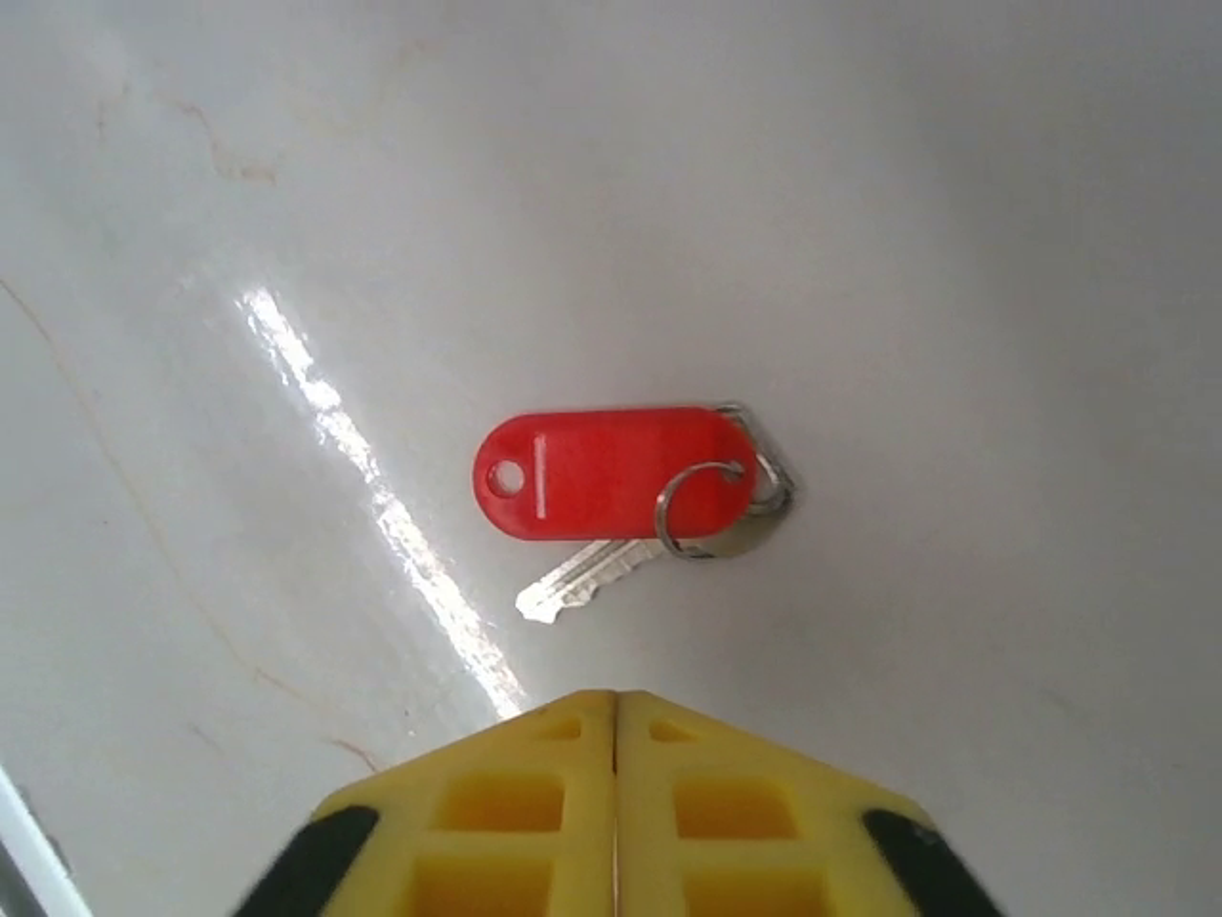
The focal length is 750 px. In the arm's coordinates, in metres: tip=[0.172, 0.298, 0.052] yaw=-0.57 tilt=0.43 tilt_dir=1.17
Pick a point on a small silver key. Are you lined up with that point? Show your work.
Small silver key: at (600, 562)
Spot straight below the gripper: (633, 639)
Gap right in the picture ≈ -0.005 m
Gap up in the picture ≈ 0.013 m
Picture right, in the arm's axes = (cos(yaw), sin(yaw)) = (cos(-0.57), sin(-0.57)) = (0.842, -0.540)
Picture up, in the arm's axes = (-sin(yaw), cos(yaw)) = (0.540, 0.842)
Move = gap right × picture right + gap up × picture up = -0.005 × (0.842, -0.540) + 0.013 × (0.540, 0.842) = (0.003, 0.014) m
Target = tip + move = (0.172, 0.298) + (0.003, 0.014) = (0.175, 0.312) m
Distance to move = √(0.003² + 0.014²) = 0.014 m
Lined up (within 0.02 m)? 0.014 < 0.02, so yes
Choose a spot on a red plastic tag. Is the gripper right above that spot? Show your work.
Red plastic tag: at (575, 476)
Spot straight below the gripper: (633, 639)
Gap right in the picture ≈ -0.009 m
Gap up in the picture ≈ 0.029 m
Picture right, in the arm's axes = (cos(yaw), sin(yaw)) = (cos(-0.57), sin(-0.57)) = (0.842, -0.540)
Picture up, in the arm's axes = (-sin(yaw), cos(yaw)) = (0.540, 0.842)
Move = gap right × picture right + gap up × picture up = -0.009 × (0.842, -0.540) + 0.029 × (0.540, 0.842) = (0.008, 0.029) m
Target = tip + move = (0.172, 0.298) + (0.008, 0.029) = (0.180, 0.327) m
Distance to move = √(0.008² + 0.029²) = 0.030 m
Lined up (within 0.02 m)? 0.030 ≥ 0.02, so no
